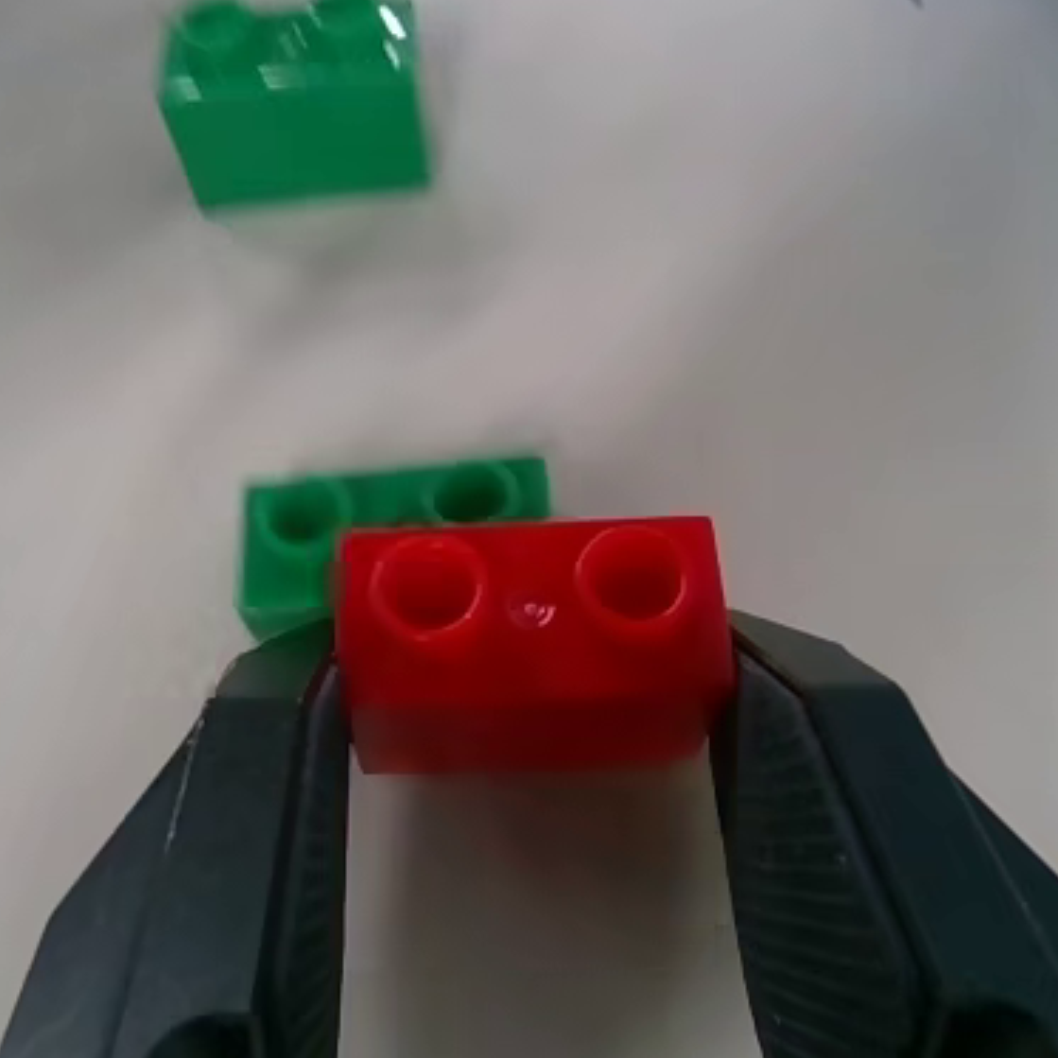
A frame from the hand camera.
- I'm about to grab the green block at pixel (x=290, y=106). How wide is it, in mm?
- Around 31 millimeters, I'd say.
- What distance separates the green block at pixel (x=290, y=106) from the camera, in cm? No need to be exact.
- Close to 14 centimeters.
